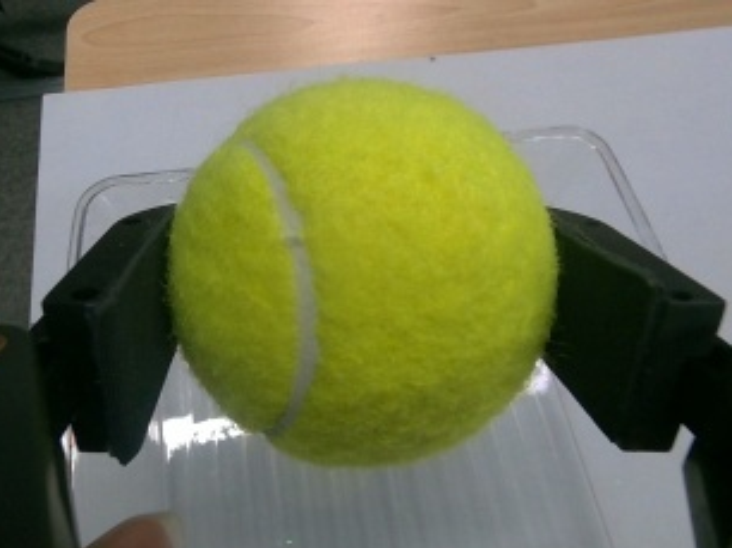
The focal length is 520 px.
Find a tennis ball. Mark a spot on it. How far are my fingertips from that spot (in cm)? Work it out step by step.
Where the fingertips would meet: at (343, 264), depth ≈ 10.8 cm
Tennis ball: at (364, 257), depth ≈ 6.0 cm
Forward = object depth - fingertip depth = 6.0 - 10.8 = -4.8 cm
Right of the fingertips ≈ 0.0 cm
Down from the fingertips ≈ 0.1 cm
Straight-line distance = √(forward² + right² + down²) = √((-4.8)² + 0.0² + 0.1²) = 4.8 cm
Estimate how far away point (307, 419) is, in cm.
6.8
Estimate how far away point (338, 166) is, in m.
0.061
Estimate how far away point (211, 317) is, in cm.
6.8
